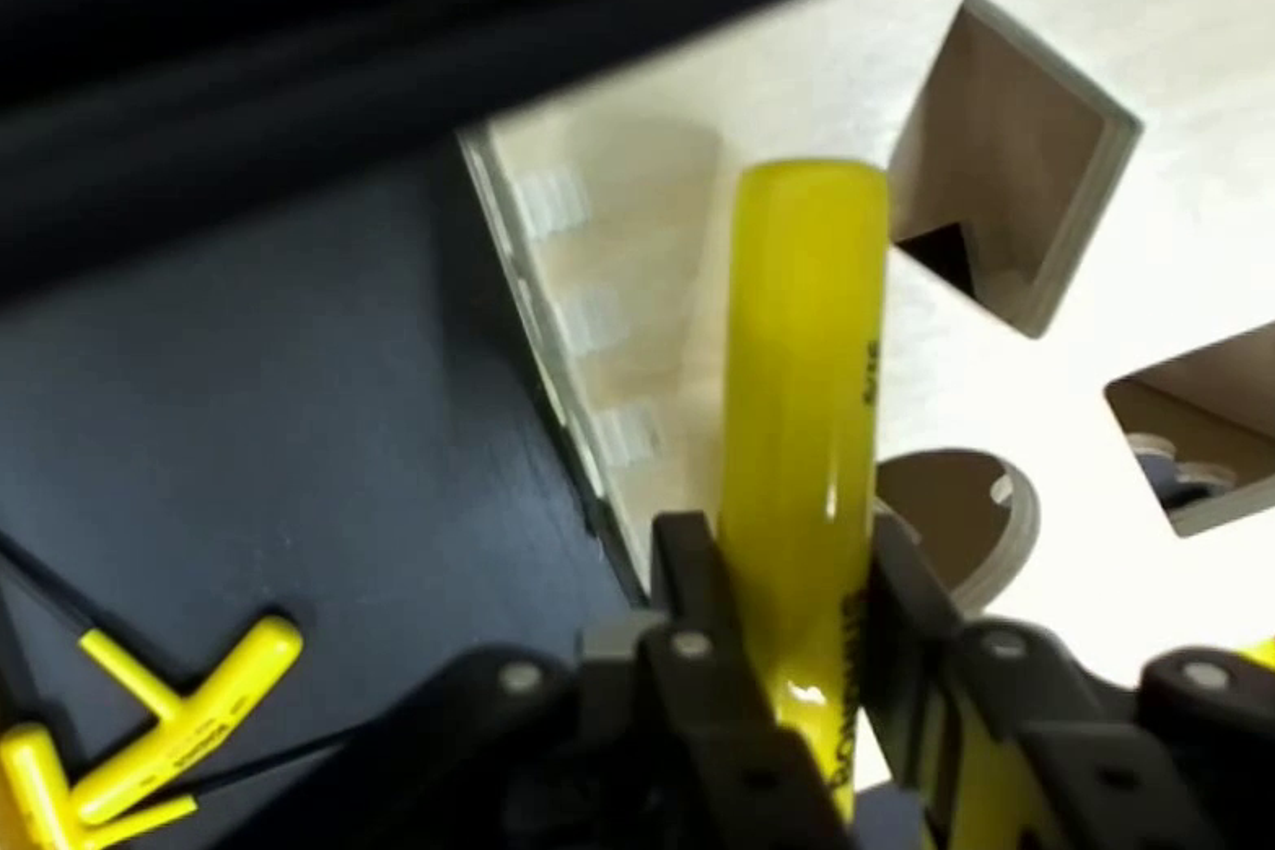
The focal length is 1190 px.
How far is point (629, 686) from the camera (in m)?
0.128
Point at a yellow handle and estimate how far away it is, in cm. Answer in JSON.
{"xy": [189, 733], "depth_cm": 32.2}
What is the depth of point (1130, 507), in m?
0.197
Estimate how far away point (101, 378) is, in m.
0.302
